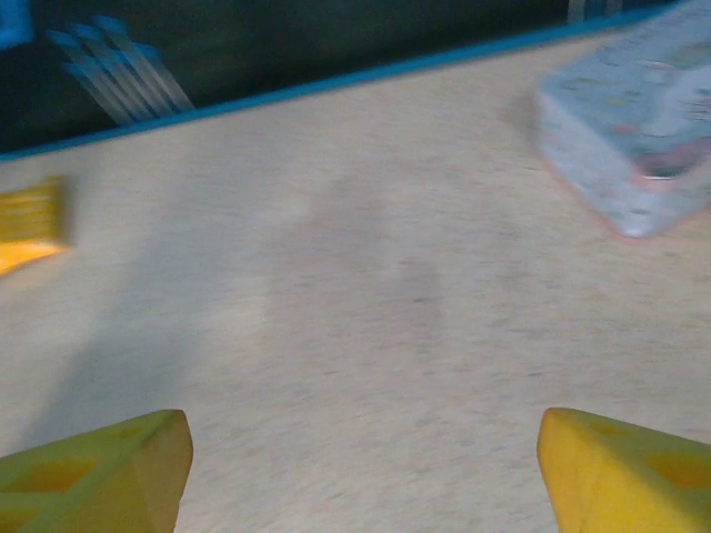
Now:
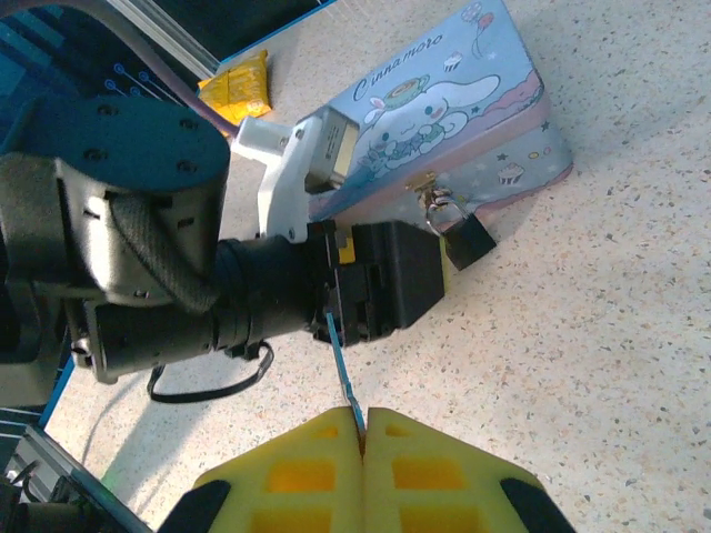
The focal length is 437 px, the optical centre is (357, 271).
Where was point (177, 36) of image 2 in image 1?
out of view
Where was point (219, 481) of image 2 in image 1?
on the gripper
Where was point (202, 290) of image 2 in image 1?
out of view
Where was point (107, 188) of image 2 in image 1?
out of view
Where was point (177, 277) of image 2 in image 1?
out of view
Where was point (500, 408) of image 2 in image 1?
out of view
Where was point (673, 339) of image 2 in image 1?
out of view
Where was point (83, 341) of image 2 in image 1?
out of view
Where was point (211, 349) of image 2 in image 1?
out of view
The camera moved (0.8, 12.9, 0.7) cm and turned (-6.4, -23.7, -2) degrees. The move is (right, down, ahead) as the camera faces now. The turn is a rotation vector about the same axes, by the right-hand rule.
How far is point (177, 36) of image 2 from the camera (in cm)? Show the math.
In image 1: out of view, so can't triangulate
Depth by eye ~ 83.1 cm
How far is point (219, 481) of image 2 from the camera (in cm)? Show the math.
In image 1: it moves with the camera, so can't triangulate
Depth by eye ~ 6.4 cm
